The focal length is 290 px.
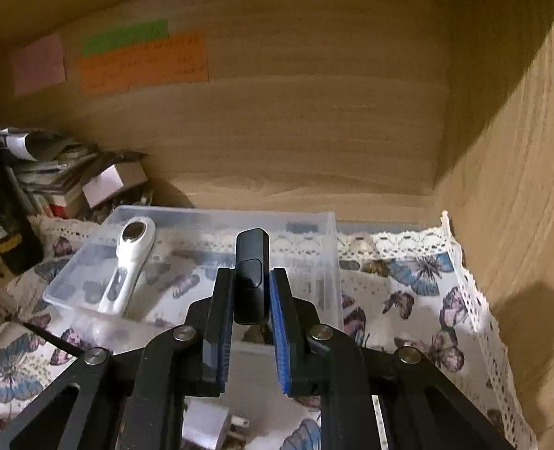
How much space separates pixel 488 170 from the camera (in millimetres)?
235

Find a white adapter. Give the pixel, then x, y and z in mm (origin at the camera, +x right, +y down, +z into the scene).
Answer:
[205, 426], at (-45, 141, 159)

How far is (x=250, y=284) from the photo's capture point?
118 mm

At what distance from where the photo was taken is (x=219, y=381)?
66mm

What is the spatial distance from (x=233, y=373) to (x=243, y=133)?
0.936ft

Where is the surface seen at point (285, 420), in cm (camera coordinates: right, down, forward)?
(1.1, 15.6, 19.1)

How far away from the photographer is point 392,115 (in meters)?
0.33

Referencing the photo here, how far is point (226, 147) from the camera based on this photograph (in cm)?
37.4

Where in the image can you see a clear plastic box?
[316,245]

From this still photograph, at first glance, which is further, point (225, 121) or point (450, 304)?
point (225, 121)

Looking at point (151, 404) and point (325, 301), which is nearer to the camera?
point (151, 404)

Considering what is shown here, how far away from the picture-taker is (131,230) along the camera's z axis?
292mm

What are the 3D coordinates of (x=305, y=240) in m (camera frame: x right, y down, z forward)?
(0.035, 0.020, 0.355)

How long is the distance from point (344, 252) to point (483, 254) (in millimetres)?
169

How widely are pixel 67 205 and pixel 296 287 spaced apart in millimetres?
323

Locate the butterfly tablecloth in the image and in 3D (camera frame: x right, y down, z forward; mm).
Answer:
(409, 296), at (149, 80, 289)

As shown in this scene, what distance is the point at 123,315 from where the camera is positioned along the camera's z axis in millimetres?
248

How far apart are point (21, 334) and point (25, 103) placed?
0.40 meters

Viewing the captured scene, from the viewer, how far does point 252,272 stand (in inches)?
4.78
